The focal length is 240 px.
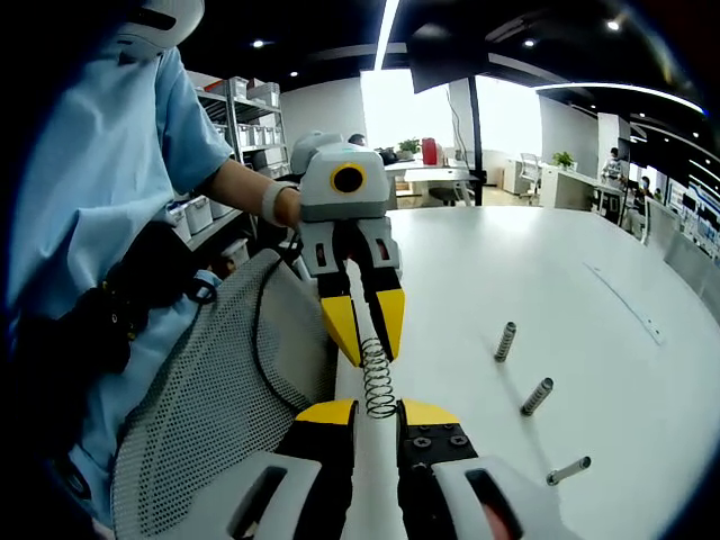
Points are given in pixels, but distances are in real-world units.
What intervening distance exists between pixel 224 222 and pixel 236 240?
0.46 m

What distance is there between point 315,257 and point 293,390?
16.5cm

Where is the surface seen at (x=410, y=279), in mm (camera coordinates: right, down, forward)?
(72, -14, 434)

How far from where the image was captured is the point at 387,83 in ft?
10.23

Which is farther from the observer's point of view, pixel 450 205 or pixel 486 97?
pixel 486 97

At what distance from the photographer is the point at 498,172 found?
155.14 inches

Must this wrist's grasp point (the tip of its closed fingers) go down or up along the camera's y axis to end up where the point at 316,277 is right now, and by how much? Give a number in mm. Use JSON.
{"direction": "up", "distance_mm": 69}

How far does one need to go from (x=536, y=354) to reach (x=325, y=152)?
0.33 metres

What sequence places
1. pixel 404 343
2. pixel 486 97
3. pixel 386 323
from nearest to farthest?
pixel 386 323 < pixel 404 343 < pixel 486 97

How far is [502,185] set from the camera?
410.7 cm

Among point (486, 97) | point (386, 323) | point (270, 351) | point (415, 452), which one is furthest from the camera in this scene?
point (486, 97)

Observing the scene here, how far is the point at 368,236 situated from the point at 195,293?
0.17 metres

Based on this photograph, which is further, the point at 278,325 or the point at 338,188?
the point at 278,325

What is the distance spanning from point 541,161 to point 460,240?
5154mm

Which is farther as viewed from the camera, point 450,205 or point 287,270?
point 450,205

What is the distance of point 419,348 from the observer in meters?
0.30

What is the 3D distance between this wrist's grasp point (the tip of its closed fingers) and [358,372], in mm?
159

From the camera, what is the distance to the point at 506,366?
0.827ft

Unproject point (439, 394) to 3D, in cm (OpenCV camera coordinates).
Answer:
(7.6, 11.9, 24.0)

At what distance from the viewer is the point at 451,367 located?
26.7 cm

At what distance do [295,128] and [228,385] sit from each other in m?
4.85

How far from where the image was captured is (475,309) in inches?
13.61

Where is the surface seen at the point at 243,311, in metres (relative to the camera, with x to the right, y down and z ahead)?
(-0.141, 0.026, 0.237)

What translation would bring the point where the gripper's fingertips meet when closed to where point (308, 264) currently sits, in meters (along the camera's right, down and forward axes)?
(-0.051, -0.079, 0.049)

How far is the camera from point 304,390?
260 millimetres

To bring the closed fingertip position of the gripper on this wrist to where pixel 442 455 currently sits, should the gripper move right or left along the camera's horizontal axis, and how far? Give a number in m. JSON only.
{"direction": "right", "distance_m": 0.020}

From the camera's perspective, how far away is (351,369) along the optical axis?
11.12 inches
